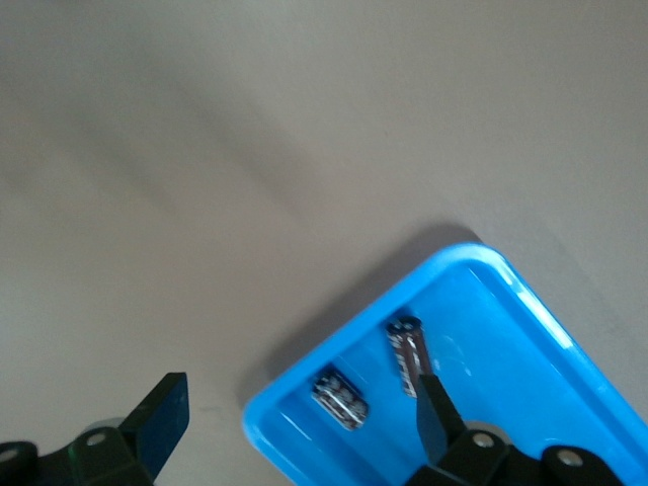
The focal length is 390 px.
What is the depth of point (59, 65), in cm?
29.7
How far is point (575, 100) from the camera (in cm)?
28.0
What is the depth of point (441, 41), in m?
0.28
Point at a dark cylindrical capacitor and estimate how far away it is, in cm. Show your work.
Location: (406, 329)
Opposite edges: (397, 360), (427, 351)
Span in the image = sqrt((427 - 397)^2 + (360 - 351)^2) = 31 px
Physical span: about 2.5 cm
Depth = focal length * physical span / span in the image = 390 * 2.5 / 31 = 31.5 cm
